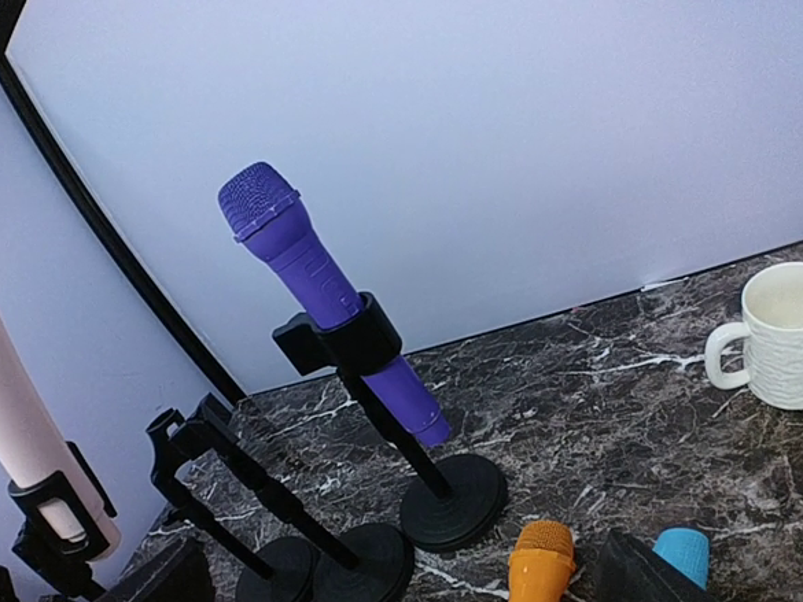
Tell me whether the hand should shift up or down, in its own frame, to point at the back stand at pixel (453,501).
Down
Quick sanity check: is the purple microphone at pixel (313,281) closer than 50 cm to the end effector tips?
Yes
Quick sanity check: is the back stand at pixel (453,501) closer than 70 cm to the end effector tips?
Yes
